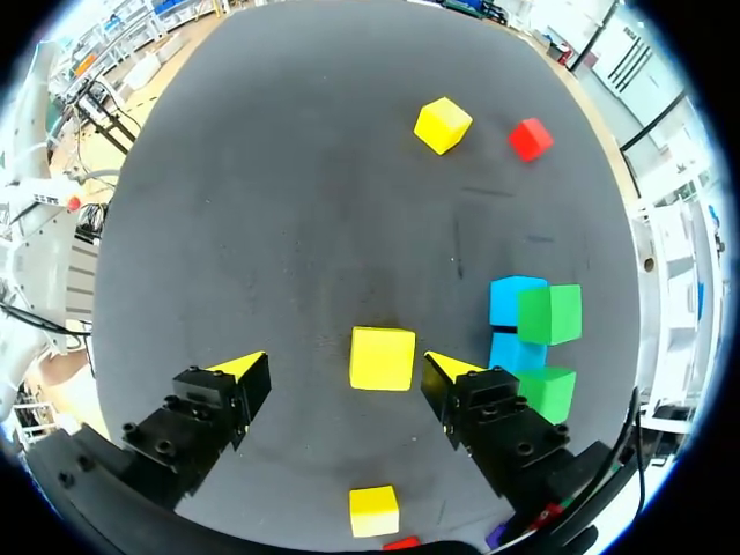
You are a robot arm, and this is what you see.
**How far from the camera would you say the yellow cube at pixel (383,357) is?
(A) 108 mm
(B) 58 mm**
A

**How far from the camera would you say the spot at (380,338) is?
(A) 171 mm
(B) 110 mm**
B

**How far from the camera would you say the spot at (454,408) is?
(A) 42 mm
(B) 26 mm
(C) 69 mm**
C

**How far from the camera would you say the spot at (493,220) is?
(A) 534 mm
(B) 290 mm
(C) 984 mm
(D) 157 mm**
D

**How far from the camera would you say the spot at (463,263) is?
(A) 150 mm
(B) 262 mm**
A

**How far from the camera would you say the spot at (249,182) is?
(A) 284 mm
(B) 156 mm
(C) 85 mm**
B

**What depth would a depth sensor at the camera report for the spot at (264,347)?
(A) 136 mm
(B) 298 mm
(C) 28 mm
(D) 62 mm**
A

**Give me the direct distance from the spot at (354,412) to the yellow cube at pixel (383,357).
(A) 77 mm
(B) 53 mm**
B

